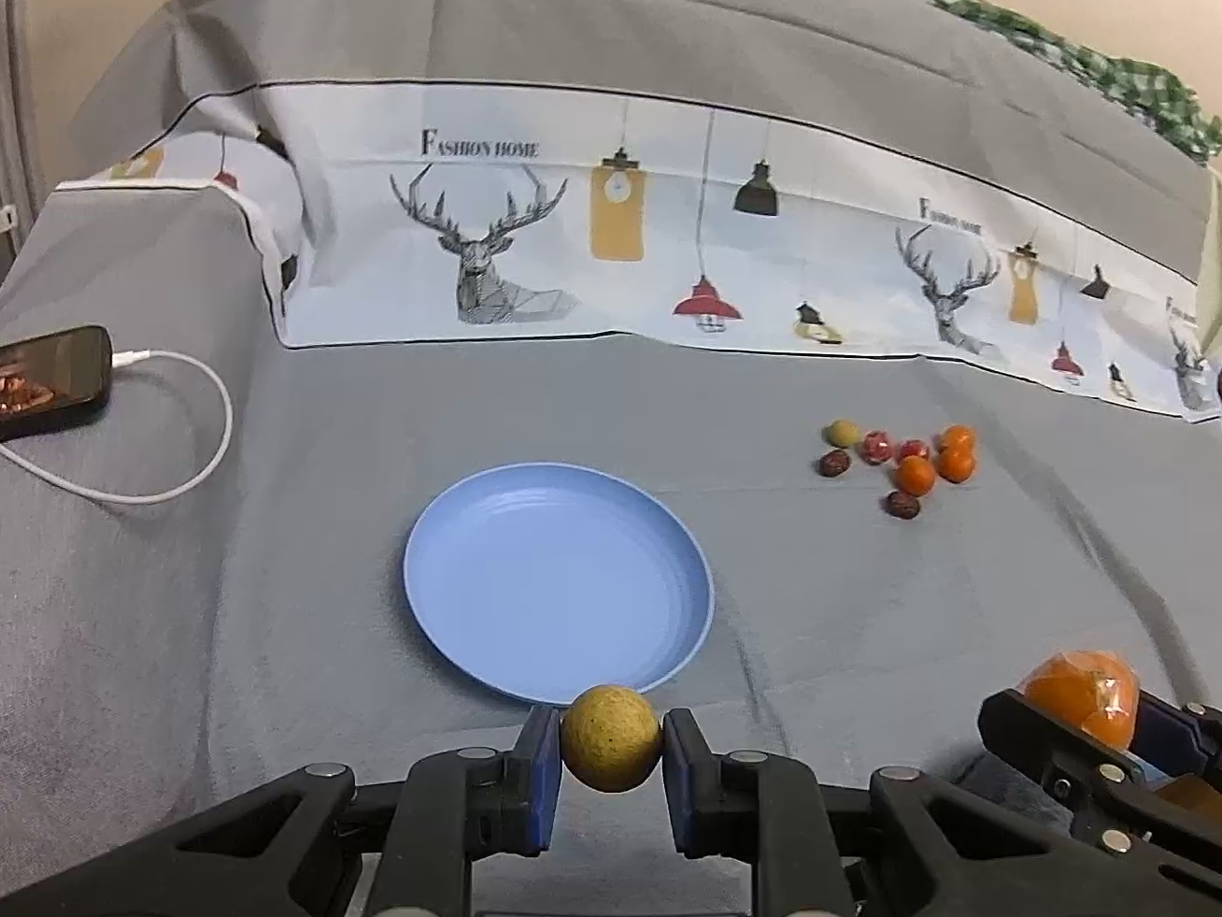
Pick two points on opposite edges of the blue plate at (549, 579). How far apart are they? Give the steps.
Actual span: about 19.8 cm
Opposite edges: (411, 607), (703, 555)
Span in pixels = sqrt((703 - 411)^2 + (607 - 555)^2) = 297 px
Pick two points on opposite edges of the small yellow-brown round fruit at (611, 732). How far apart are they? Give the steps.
Actual span: about 2.1 cm
Opposite edges: (611, 685), (611, 792)
Span in pixels = 792 - 685 = 107 px
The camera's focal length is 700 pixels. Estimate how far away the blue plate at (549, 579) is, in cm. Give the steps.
Distance = focal length * actual span / span in pixels = 700 * 19.8 / 297 = 46.7 cm
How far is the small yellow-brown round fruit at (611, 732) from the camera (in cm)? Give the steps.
Distance = focal length * actual span / span in pixels = 700 * 2.1 / 107 = 13.7 cm
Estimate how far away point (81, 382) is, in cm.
26.9
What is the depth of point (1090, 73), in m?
0.705
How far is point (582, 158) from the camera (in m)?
0.667
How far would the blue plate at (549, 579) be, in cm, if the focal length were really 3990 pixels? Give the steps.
Distance = focal length * actual span / span in pixels = 3990 * 19.8 / 297 = 266.0 cm
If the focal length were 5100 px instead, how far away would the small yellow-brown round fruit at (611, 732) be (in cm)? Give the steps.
Distance = focal length * actual span / span in pixels = 5100 * 2.1 / 107 = 100.1 cm
